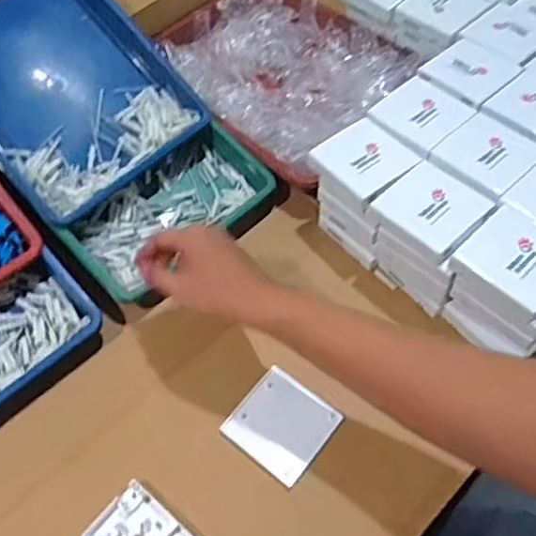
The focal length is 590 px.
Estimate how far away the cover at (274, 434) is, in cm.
56.4
